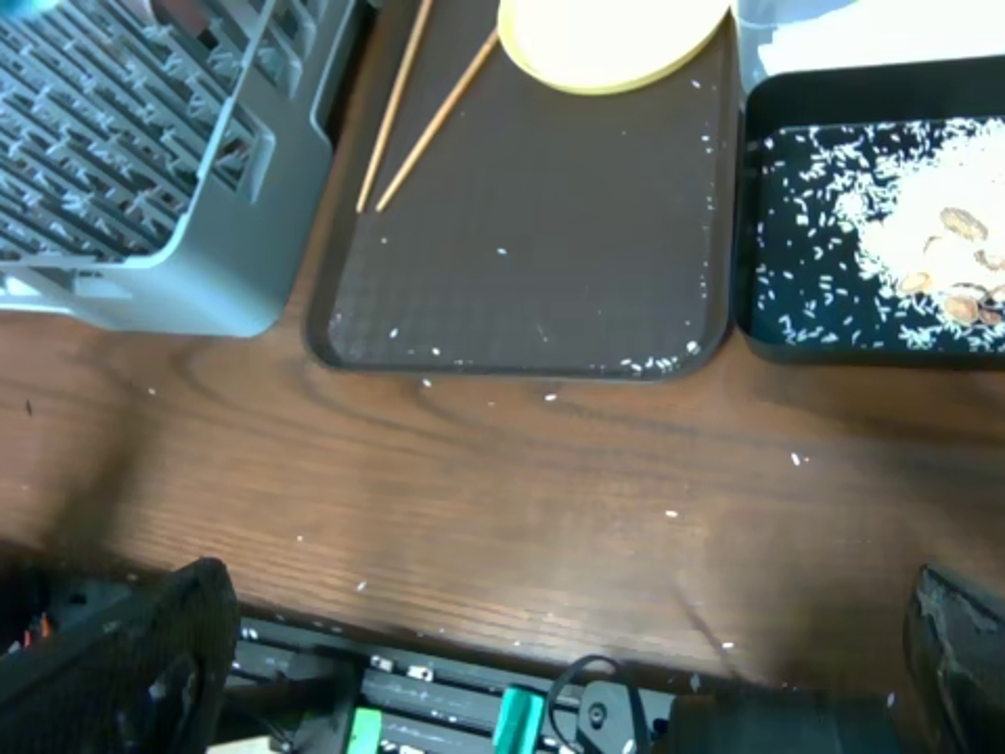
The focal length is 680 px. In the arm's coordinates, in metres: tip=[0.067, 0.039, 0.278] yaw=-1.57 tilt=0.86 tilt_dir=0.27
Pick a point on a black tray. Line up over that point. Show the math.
Black tray: pixel (811, 114)
Where the gripper would land: (724, 648)
Gap right in the picture ≈ 0.080 m
Gap up in the picture ≈ 0.318 m
Picture right, in the arm's axes = (cos(yaw), sin(yaw)) = (cos(-1.57), sin(-1.57)) = (0.001, -1.000)
Picture up, in the arm's axes = (-sin(yaw), cos(yaw)) = (1.000, 0.001)
Move = gap right × picture right + gap up × picture up = 0.080 × (0.001, -1.000) + 0.318 × (1.000, 0.001) = (0.318, -0.080) m
New position = tip + move = (0.067, 0.039) + (0.318, -0.080) = (0.385, -0.041) m
Length of the move = √(0.318² + (-0.080)²) = 0.328 m
Lined up to begin with (within 0.02 m)? 0.328 ≥ 0.02, so no
